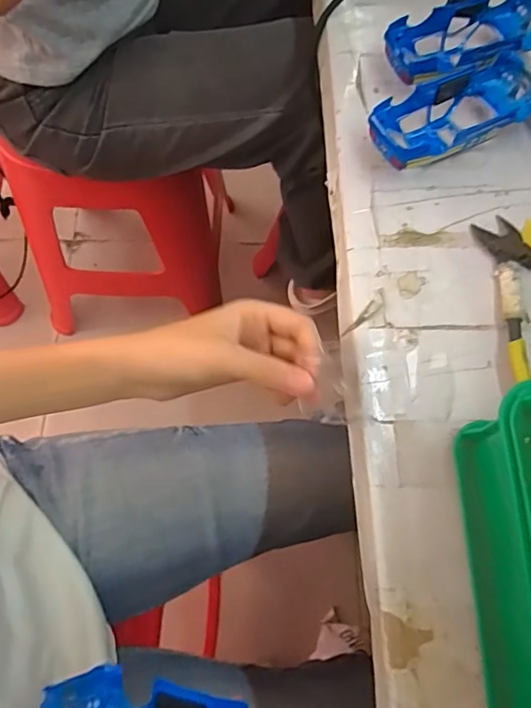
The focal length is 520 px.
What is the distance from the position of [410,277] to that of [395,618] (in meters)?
0.205

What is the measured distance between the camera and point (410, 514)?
30.4 cm

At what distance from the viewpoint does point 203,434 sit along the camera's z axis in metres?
0.518

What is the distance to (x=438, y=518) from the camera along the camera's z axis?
0.303 metres

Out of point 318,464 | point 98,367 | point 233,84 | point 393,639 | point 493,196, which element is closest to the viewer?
point 393,639

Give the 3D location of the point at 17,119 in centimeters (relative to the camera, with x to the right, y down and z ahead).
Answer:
(-28.0, -26.5, 57.0)

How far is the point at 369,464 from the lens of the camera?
1.033 ft

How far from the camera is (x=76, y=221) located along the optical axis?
1183 mm

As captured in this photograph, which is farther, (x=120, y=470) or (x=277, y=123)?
(x=277, y=123)

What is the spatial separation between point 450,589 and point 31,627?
285 millimetres

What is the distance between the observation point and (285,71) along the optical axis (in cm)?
54.9

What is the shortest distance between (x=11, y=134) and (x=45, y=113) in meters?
0.064

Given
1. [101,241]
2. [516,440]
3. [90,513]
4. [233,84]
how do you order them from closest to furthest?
[516,440], [90,513], [233,84], [101,241]

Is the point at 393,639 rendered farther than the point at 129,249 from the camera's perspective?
No

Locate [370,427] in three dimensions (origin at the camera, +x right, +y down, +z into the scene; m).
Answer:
(0.063, 0.044, 0.321)

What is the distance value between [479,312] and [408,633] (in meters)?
0.195

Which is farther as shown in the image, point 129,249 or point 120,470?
point 129,249

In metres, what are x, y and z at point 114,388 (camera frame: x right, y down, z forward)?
(-0.093, 0.020, 0.323)

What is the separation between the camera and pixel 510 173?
1.277 feet

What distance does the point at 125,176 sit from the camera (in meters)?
0.646

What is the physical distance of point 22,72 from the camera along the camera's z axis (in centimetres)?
52.3

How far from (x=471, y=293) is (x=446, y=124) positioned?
0.149 metres
